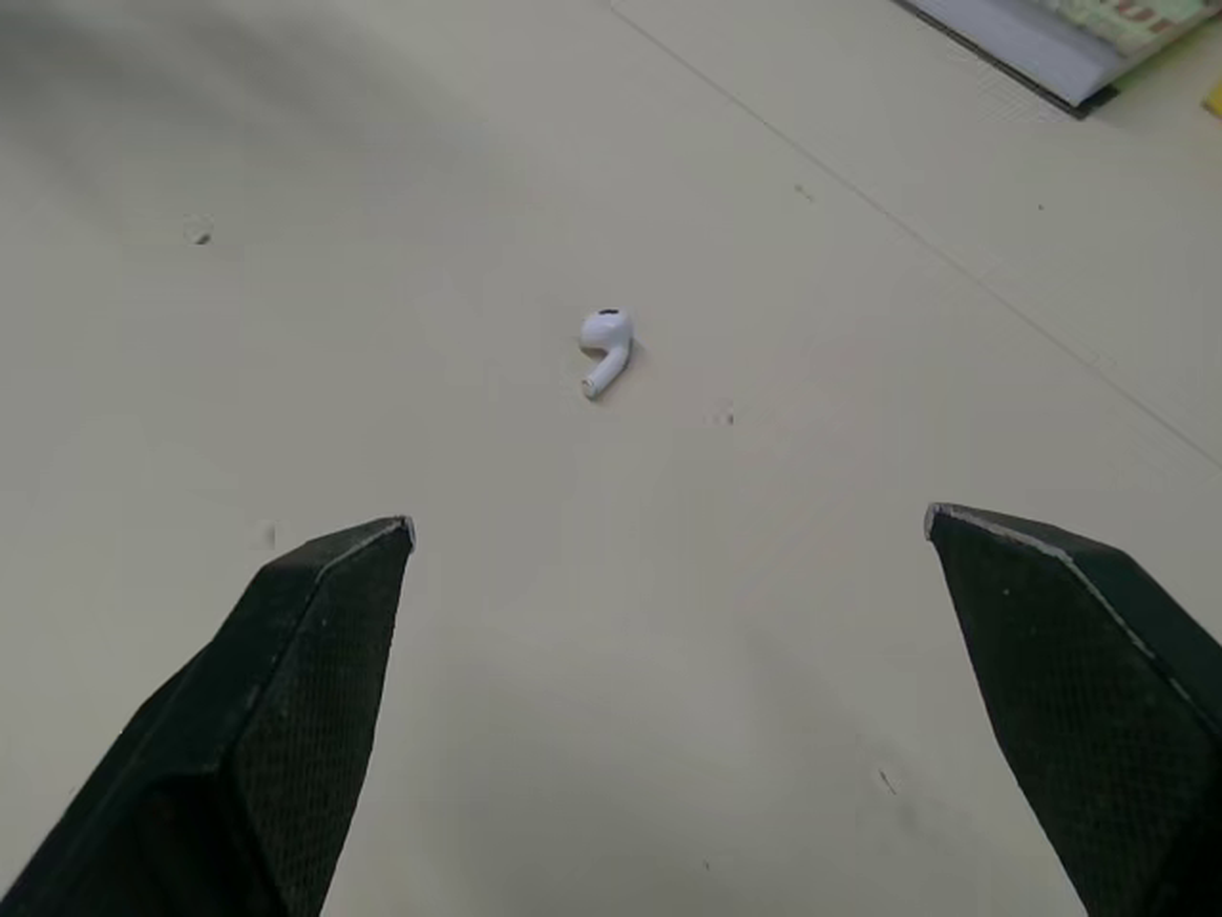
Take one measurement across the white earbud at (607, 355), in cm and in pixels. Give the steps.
Real span ≈ 2.3 cm
Opposite edges: (607, 310), (607, 384)
Span in pixels = 384 − 310 = 74 px
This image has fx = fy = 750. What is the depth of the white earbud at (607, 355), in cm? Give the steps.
Depth = focal length × real span / span in pixels = 750 × 2.3 / 74 = 23.3 cm
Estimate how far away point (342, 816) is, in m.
0.076
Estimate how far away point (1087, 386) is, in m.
0.269
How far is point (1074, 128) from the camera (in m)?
0.365
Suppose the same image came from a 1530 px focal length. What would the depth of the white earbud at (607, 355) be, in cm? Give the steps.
Depth = focal length × real span / span in pixels = 1530 × 2.3 / 74 = 47.6 cm
